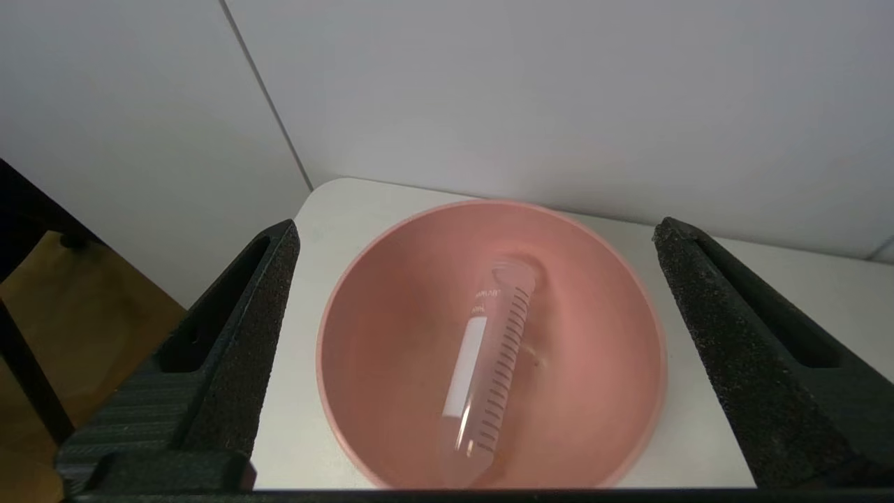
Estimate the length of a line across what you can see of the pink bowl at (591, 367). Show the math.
True size ≈ 14.9 cm
Edge pixels: (317, 345), (663, 343)
Size in the image = sqrt((663 - 317)^2 + (345 - 343)^2) = 346 px
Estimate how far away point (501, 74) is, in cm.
25.3
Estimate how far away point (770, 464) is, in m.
0.075
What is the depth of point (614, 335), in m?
0.216
